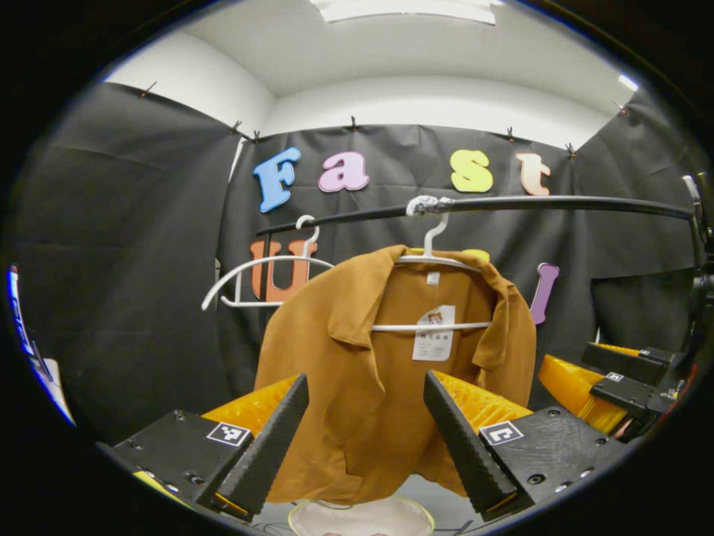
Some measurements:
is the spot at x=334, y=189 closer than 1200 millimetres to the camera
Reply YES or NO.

YES

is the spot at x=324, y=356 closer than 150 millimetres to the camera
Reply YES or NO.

NO

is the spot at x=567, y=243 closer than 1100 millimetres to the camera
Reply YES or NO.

YES

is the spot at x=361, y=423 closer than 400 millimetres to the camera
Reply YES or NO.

YES

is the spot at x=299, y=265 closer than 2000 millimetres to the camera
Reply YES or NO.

YES

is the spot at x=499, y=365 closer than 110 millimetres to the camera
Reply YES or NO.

NO

